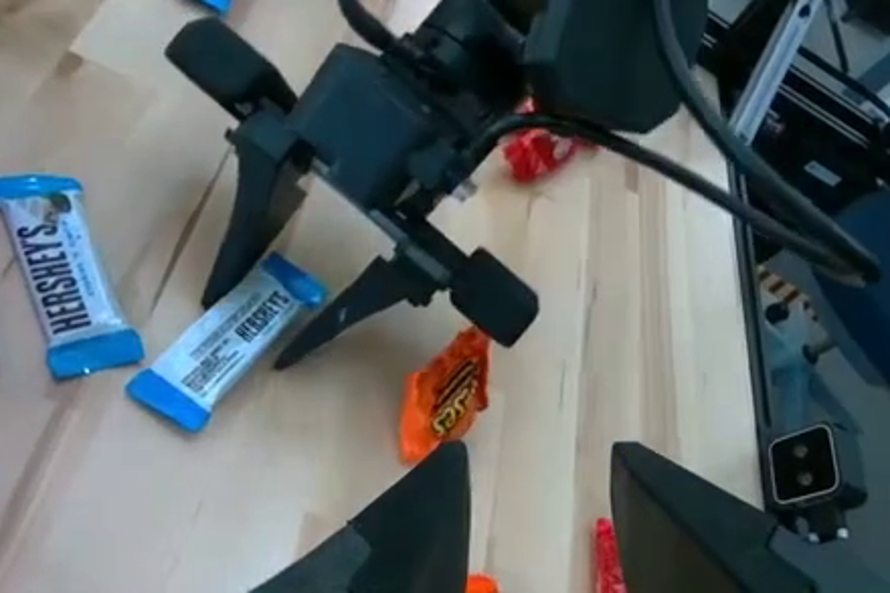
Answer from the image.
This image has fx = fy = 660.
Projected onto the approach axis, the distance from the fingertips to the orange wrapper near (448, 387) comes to 189 mm.
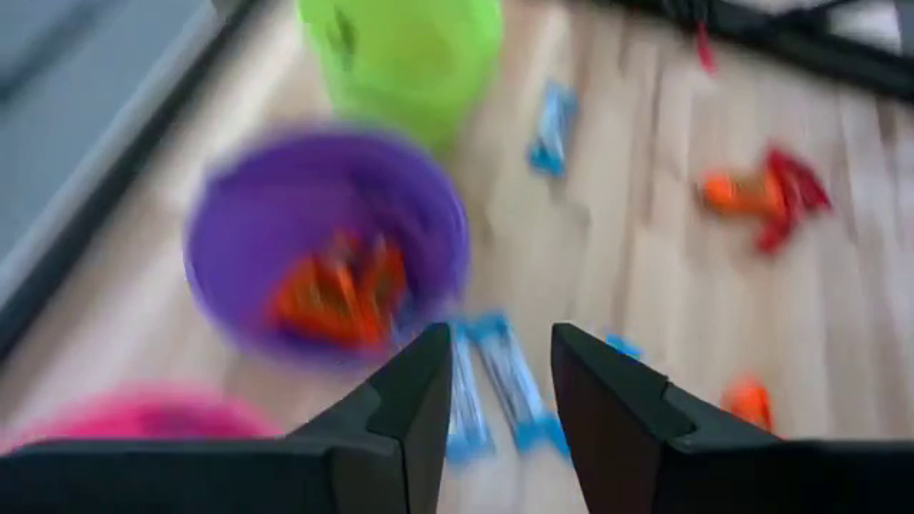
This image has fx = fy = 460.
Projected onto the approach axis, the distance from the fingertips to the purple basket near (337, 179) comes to 212 mm.
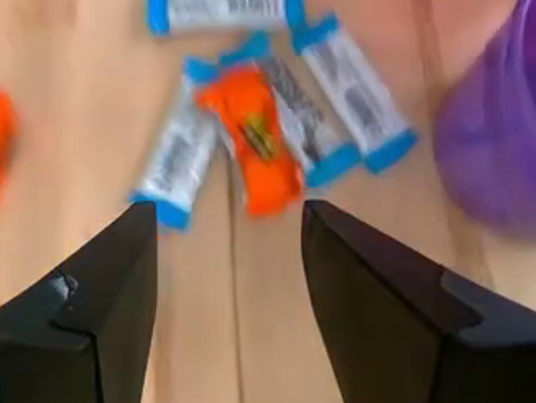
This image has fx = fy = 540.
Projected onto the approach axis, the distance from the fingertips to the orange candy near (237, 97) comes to 189 mm.
